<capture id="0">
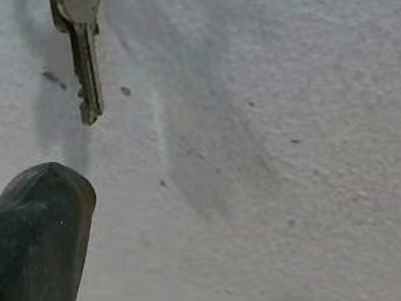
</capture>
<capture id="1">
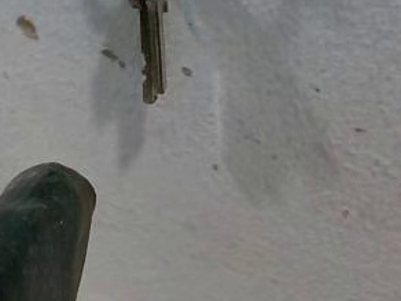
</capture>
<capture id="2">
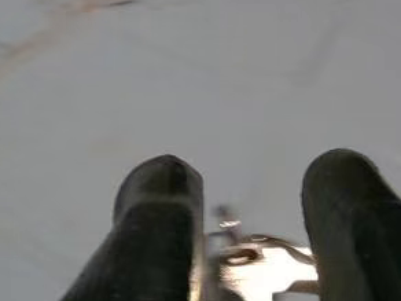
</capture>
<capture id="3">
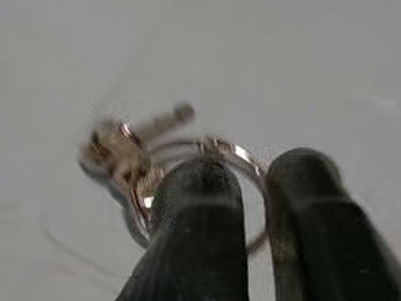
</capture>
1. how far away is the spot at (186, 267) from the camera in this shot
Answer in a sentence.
The estimated depth of the spot at (186, 267) from the camera is 6.6 cm.
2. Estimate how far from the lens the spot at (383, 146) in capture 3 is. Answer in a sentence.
The estimated depth of the spot at (383, 146) in capture 3 from the camera is 17.4 cm.
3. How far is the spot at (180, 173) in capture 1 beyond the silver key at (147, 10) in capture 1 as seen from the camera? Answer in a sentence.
The additional distance from the camera to the spot at (180, 173) in capture 1, beyond the silver key at (147, 10) in capture 1, is 4.1 cm.
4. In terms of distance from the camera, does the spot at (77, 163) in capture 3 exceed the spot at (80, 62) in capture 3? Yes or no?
no
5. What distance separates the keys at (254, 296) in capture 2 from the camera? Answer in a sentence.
Along the camera's viewing axis, the keys at (254, 296) in capture 2 is 14.4 cm out.
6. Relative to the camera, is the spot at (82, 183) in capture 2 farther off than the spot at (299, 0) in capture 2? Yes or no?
no
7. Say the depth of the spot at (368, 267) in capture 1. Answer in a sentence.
Seen from the camera, the spot at (368, 267) in capture 1 lies at a depth of 16.2 cm.
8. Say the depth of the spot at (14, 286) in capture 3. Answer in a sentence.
Measured from the camera, the spot at (14, 286) in capture 3 is 12.8 cm away.
